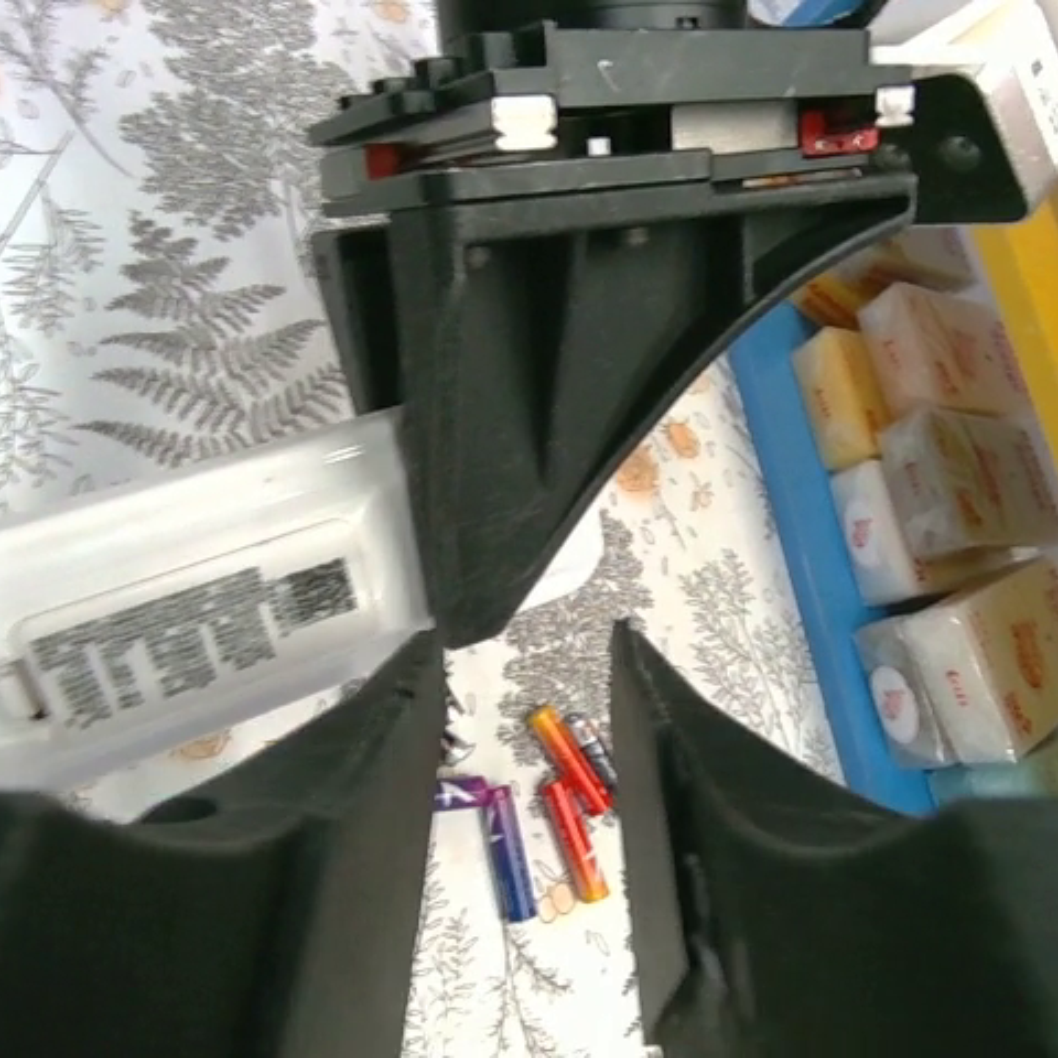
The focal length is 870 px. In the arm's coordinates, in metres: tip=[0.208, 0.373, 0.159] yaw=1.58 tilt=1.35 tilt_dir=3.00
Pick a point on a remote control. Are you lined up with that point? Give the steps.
Remote control: pixel (137, 629)
Spot straight below the gripper: (268, 769)
Error right in the picture: about -0.058 m
Error up in the picture: about 0.001 m
Picture right, in the arm's axes = (cos(yaw), sin(yaw)) = (cos(1.58), sin(1.58)) = (-0.009, 1.000)
Picture up, in the arm's axes = (-sin(yaw), cos(yaw)) = (-1.000, -0.009)
Move = error right * picture right + error up * picture up = -0.058 * (-0.009, 1.000) + 0.001 * (-1.000, -0.009) = (0.000, -0.058) m
Goal = tip + move = (0.208, 0.373) + (0.000, -0.058) = (0.208, 0.315) m
Length of the move = sqrt(0.000^2 + (-0.058)^2) = 0.058 m
Lined up (within 0.02 m)? 0.058 >= 0.02, so no
